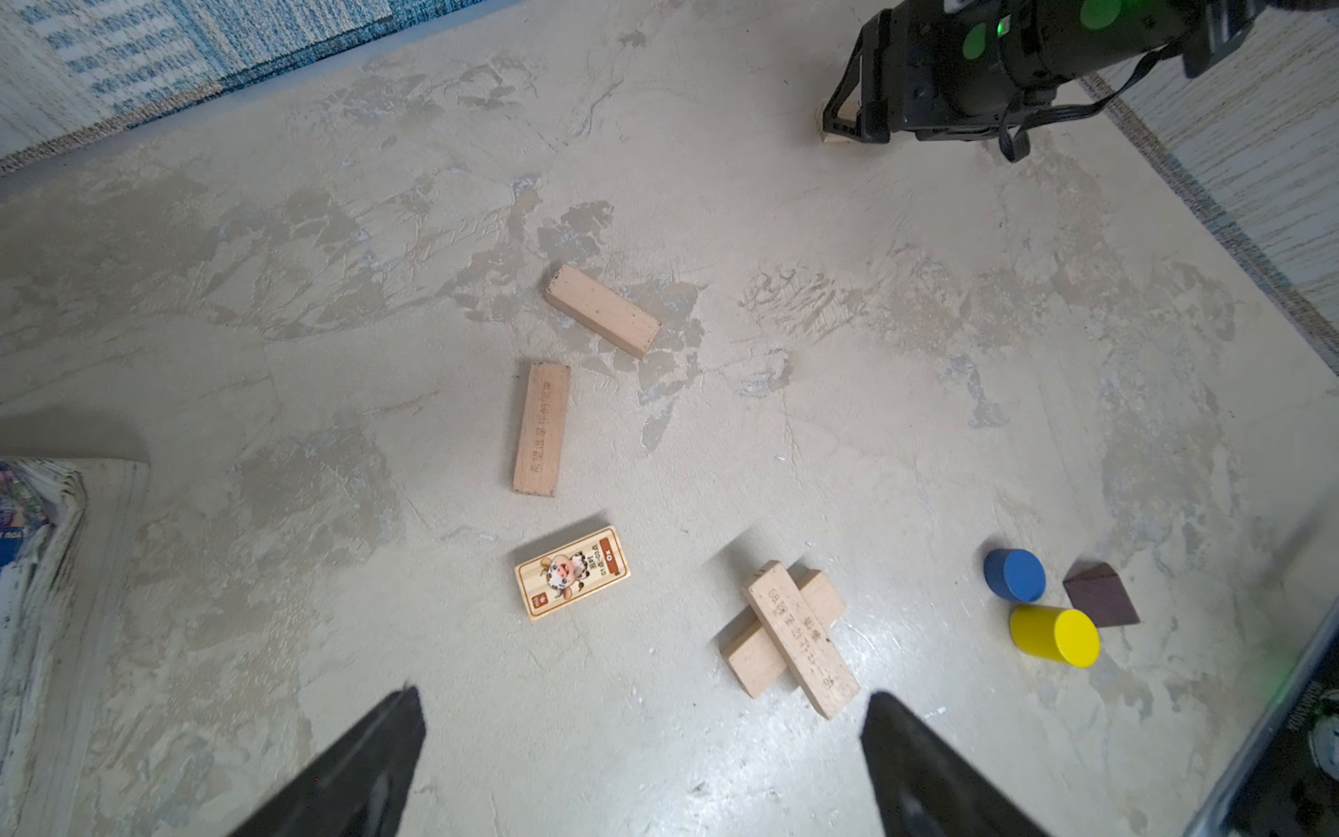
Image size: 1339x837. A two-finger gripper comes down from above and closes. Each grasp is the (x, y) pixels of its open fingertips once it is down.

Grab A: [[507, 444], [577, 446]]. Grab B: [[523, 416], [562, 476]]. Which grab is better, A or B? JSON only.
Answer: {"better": "A", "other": "too_narrow"}

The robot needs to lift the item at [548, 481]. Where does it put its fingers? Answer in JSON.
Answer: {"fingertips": [[506, 426], [582, 436]]}

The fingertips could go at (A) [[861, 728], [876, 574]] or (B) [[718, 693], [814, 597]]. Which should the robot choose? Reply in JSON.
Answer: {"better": "B", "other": "misses"}

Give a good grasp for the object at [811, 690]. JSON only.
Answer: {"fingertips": [[719, 690], [815, 604]]}

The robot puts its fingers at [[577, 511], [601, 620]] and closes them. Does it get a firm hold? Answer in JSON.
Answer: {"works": true}

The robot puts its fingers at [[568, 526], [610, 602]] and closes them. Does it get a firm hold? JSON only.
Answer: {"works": true}

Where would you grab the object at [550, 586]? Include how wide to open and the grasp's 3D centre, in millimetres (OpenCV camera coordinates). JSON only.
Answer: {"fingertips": [[559, 526], [589, 615]], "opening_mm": 50, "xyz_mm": [-40, 91, 273]}

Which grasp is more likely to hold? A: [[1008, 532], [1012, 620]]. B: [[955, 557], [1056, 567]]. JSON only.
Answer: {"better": "B", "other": "blocked"}

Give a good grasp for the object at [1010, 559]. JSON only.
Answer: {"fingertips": [[960, 555], [1053, 576]]}

